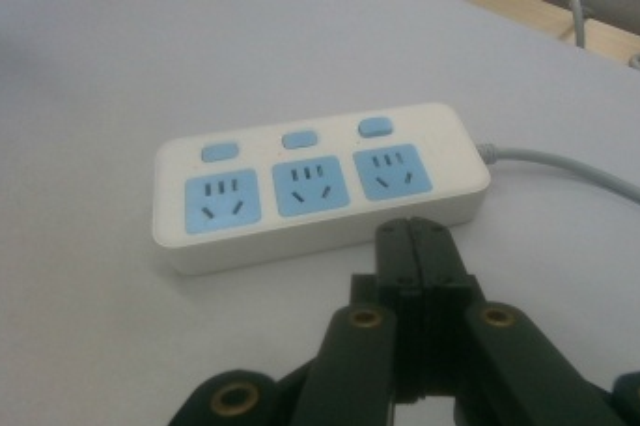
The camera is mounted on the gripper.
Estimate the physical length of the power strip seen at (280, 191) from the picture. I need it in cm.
Along its longest axis, the power strip seen at (280, 191) measures 16.6 centimetres.

